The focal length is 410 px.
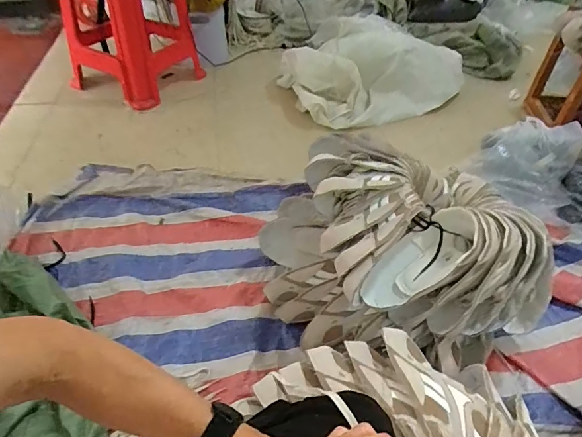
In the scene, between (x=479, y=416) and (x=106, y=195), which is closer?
(x=479, y=416)

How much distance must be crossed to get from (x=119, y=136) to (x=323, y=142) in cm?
75.9

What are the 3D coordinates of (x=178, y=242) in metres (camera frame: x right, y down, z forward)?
(-0.292, 0.061, 1.066)

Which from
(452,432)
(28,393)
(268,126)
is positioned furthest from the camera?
(268,126)

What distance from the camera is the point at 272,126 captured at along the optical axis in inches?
54.82

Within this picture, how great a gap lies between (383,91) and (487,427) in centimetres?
128.1

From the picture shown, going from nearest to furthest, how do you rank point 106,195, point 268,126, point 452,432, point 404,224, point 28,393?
point 28,393, point 452,432, point 404,224, point 106,195, point 268,126

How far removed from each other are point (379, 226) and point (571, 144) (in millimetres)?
794

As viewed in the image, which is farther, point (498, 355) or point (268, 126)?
point (268, 126)

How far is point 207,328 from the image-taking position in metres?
0.86

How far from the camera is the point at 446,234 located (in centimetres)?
80.5

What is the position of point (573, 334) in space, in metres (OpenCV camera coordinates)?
(0.617, 0.252, 0.899)

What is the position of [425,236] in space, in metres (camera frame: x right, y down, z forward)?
(0.269, 0.035, 0.822)

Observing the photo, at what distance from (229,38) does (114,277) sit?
1295 mm

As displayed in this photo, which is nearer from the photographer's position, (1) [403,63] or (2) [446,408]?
(2) [446,408]

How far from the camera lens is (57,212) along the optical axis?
1103mm

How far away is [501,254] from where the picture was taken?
27.60 inches

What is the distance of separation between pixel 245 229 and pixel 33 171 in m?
0.75

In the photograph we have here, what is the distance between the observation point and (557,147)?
3.823ft

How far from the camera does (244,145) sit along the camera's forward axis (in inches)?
54.56

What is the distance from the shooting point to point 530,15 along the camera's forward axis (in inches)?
81.26

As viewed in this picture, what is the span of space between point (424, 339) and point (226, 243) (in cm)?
52.1

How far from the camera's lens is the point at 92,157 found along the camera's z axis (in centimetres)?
136.4
